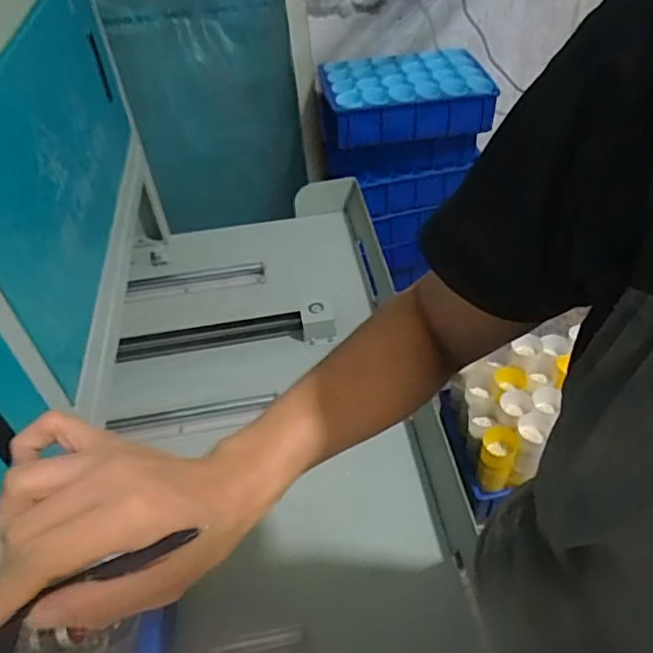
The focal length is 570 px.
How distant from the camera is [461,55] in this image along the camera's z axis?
4.978ft

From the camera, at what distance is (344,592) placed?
71.2cm

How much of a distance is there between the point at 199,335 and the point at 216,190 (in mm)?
835

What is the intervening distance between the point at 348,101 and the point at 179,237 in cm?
49.7

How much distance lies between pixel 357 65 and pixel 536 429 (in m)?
1.022

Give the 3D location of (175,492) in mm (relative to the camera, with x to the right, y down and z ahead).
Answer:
(-74, 81, 280)

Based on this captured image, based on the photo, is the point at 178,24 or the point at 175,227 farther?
the point at 175,227

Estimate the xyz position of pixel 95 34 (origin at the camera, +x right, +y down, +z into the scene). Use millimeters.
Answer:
(-366, -464, 948)

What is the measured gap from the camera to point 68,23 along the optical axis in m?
0.861

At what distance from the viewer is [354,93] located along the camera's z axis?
135.4 cm

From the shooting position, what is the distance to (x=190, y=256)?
121.1cm

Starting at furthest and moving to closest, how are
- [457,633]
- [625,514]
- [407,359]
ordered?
[457,633] → [407,359] → [625,514]

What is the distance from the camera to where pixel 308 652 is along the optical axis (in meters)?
0.646

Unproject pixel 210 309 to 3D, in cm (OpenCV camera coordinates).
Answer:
(-23.2, -3.3, 116.6)

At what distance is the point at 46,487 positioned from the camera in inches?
10.60

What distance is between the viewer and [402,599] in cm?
70.2

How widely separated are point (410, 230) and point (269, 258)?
0.566 meters

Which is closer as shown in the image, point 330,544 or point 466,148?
point 330,544

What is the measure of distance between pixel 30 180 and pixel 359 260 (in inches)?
27.80

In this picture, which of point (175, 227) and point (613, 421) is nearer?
point (613, 421)

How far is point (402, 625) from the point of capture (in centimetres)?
66.8

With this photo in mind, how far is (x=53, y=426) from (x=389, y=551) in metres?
0.589

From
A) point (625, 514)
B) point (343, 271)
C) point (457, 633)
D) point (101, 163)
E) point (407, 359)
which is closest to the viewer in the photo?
point (625, 514)
